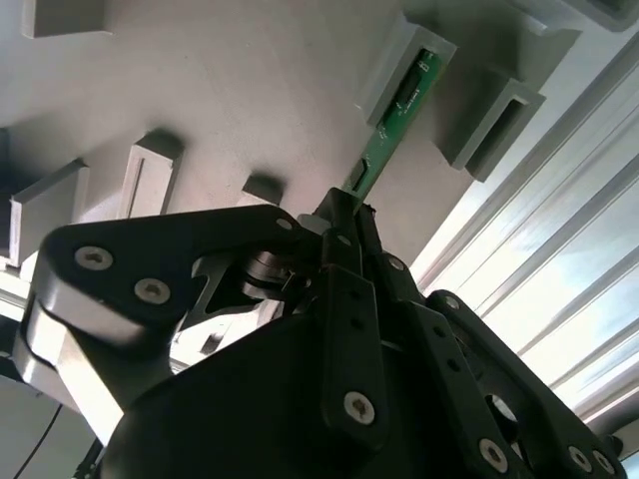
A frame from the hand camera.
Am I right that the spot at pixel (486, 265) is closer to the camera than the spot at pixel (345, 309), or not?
no
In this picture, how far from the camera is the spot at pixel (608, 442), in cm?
24.8
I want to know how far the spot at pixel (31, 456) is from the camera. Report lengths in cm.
124.5
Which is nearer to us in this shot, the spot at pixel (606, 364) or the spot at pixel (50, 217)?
spot at pixel (50, 217)
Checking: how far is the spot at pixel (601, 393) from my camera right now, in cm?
25.1
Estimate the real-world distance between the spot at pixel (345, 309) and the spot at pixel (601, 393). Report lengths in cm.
25.5
